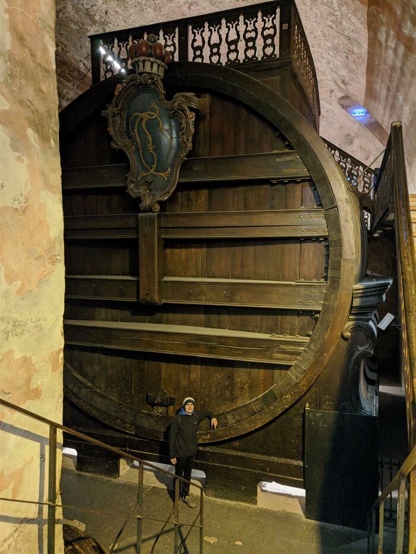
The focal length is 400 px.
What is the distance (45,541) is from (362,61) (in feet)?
22.8

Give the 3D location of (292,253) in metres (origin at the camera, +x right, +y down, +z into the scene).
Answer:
(0.69, -0.19, 3.28)

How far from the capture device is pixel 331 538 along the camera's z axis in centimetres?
309

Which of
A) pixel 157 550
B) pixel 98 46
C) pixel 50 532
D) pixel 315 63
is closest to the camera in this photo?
pixel 50 532

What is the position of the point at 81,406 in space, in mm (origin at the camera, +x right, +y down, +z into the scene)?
(-1218, 1246, 3863)

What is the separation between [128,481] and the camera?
3836 millimetres

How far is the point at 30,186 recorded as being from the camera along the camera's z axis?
6.64ft

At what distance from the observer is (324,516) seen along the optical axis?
3.25 meters

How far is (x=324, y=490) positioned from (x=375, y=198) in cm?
325

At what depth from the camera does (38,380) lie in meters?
2.09

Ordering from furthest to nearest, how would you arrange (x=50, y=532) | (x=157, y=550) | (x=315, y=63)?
(x=315, y=63), (x=157, y=550), (x=50, y=532)

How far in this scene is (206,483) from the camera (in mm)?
3598

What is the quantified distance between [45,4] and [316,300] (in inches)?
102

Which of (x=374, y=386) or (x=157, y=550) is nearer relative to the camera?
(x=157, y=550)

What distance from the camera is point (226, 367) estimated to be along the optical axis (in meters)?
3.52

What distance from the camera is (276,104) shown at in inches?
124

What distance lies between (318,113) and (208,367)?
3441 millimetres

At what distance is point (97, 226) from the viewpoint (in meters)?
3.70

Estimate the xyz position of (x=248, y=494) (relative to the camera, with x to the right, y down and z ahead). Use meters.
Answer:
(0.34, 1.87, 3.46)

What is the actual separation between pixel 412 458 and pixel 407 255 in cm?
147

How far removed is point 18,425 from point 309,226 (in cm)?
238
